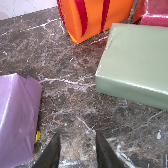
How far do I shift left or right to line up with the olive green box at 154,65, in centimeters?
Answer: 12.1 centimeters to the right.
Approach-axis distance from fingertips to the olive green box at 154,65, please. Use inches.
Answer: 3.3 inches or so.
